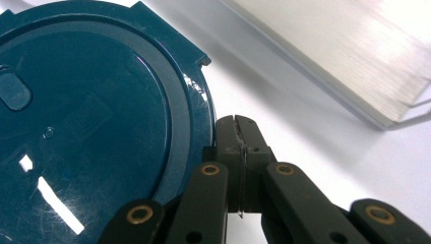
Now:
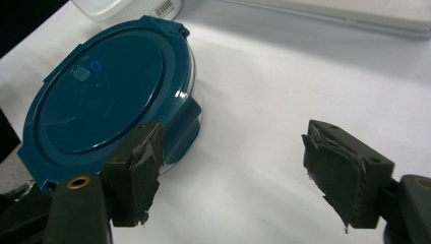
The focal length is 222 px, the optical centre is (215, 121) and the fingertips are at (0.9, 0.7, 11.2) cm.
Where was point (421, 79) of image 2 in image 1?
[362, 176]
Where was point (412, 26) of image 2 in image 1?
[376, 117]
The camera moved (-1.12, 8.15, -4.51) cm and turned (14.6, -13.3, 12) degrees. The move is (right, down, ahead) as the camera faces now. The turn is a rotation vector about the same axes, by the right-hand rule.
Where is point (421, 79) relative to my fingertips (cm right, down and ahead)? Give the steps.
Same point in image 1: (362, 176)
Lens distortion: small
Corrected for the turn = (362, 176) rotated by (-14.6, 13.3, -12) degrees = (492, 212)
Parallax in y = 212 - 79 = 133 px
Pixels from centre = 212 - 121 = 91 px
Depth = (focal length × move down - pixels from centre × move ahead) / parallax = (222 × 8.15 - 91 × (-4.51)) / 133 = (1809.3 - (-410.41)) / 133 = 2219.71 / 133 = 16.7 cm
Right of the camera ≈ 15.7 cm
Down from the camera ≈ -3.2 cm
Offset = (right, down, depth) - fingertips = (15.7, -3.2, 16.7) - (0.9, 0.7, 11.2) = (14.8, -3.9, 5.5) cm
Would closing now pinch that exact spot? no
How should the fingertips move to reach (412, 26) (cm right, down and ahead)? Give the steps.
Same point in image 1: (376, 117)
Lens distortion: small
Corrected for the turn = (376, 117) rotated by (-14.6, 13.3, -12) degrees = (475, 132)
Parallax in y = 132 - 26 = 106 px
Pixels from centre = 132 - 121 = 11 px
Depth = (focal length × move down - pixels from centre × move ahead) / parallax = (222 × 8.15 - 11 × (-4.51)) / 106 = (1809.3 - (-49.61)) / 106 = 1858.91 / 106 = 17.5 cm
Right of the camera ≈ 15.7 cm
Down from the camera ≈ -7.5 cm
Offset = (right, down, depth) - fingertips = (15.7, -7.5, 17.5) - (0.9, 0.7, 11.2) = (14.8, -8.2, 6.3) cm
Would closing now pinch that exact spot? no
